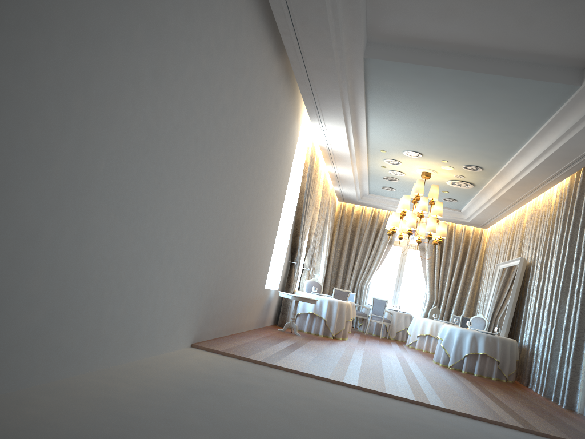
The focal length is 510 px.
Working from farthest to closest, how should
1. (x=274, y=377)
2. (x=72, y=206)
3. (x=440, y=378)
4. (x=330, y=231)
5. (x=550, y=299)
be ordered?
1. (x=330, y=231)
2. (x=550, y=299)
3. (x=440, y=378)
4. (x=274, y=377)
5. (x=72, y=206)

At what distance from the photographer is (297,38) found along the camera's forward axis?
6.56 meters

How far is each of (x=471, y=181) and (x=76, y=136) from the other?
10779 mm

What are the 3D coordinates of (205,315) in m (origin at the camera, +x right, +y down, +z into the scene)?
(-1.11, 1.23, 6.48)

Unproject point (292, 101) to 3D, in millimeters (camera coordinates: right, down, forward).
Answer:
(-5, -2062, 8857)

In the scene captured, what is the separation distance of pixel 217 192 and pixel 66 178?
2.86 m

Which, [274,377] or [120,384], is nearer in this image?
[120,384]

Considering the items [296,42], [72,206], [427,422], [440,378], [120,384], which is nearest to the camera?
[72,206]

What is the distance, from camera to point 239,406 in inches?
155

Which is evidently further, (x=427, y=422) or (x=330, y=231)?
(x=330, y=231)

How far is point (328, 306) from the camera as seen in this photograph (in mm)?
11022

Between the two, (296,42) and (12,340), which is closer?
(12,340)

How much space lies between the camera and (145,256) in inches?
177

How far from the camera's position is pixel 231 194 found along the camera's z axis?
6526 millimetres

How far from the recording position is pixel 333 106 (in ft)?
28.5

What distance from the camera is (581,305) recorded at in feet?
26.5

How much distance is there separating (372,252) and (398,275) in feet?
4.05

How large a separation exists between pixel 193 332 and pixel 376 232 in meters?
11.8

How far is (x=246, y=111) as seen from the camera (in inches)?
256

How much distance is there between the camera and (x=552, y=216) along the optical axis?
10389mm

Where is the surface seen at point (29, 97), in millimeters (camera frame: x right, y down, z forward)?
(-1441, -668, 2775)

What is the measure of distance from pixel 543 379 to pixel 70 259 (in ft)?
28.3

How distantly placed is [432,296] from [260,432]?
13.9 metres
